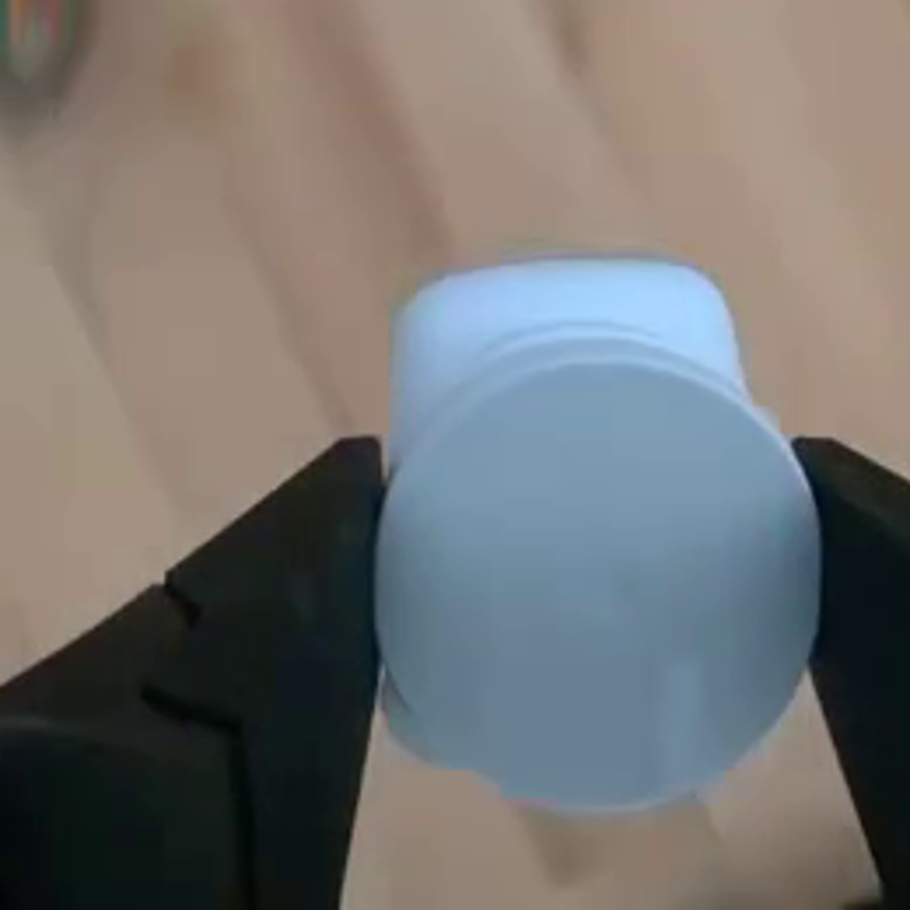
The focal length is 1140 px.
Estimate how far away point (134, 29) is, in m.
0.28
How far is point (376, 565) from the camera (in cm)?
9.2
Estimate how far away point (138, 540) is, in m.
0.29
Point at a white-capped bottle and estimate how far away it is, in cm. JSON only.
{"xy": [600, 568], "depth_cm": 9.2}
